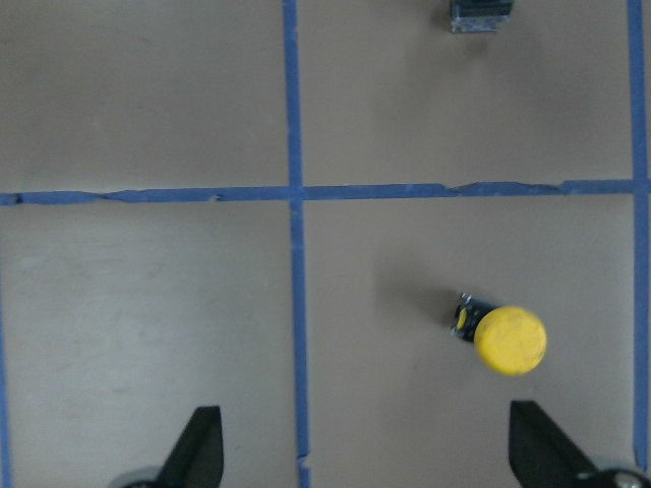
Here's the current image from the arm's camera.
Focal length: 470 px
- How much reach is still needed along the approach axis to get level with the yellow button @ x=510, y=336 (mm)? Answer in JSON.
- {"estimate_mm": 102}
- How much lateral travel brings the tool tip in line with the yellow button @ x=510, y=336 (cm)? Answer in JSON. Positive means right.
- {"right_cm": 8.8}
